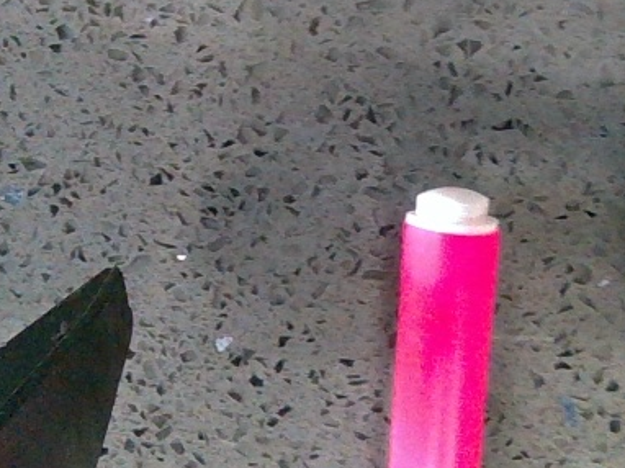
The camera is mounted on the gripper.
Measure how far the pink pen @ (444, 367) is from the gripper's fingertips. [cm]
1.6
